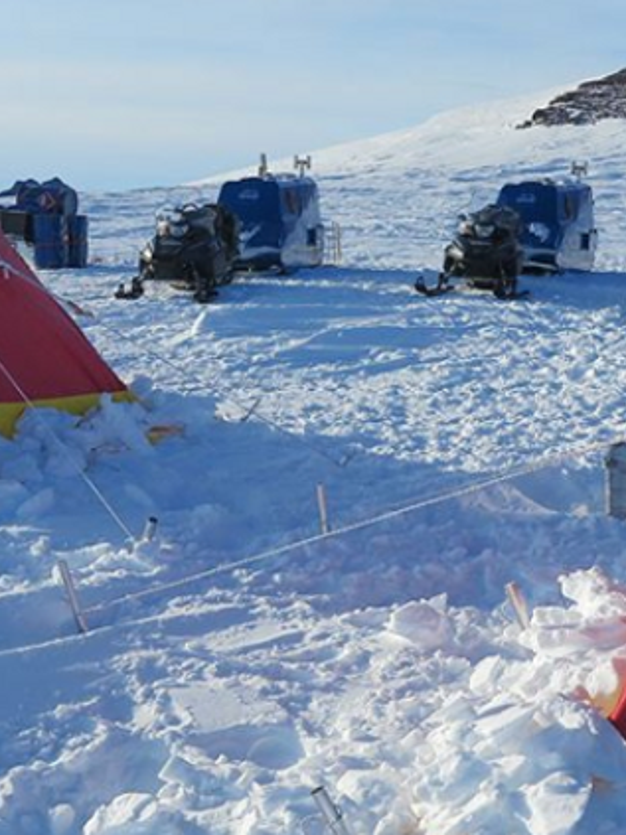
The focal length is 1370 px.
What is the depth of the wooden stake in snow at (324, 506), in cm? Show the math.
Edge pixels: (320, 483), (325, 535)
Physical size ≈ 27.9 cm
Size in the image = √((325 − 320)² + (535 − 483)²) = 52 px
Depth = focal length × physical size / size in the image = 1370 × 27.9 / 52 = 735.1 cm
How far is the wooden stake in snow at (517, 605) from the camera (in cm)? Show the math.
Edge pixels: (509, 581), (528, 627)
Physical size ≈ 21.5 cm
Size in the image = √((528 − 509)² + (627 − 581)²) = 50 px
Depth = focal length × physical size / size in the image = 1370 × 21.5 / 50 = 589.1 cm
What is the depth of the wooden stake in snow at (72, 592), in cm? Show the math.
Edge pixels: (60, 559), (83, 633)
Physical size ≈ 36.0 cm
Size in the image = √((83 − 60)² + (633 − 559)²) = 77 px
Depth = focal length × physical size / size in the image = 1370 × 36.0 / 77 = 640.5 cm
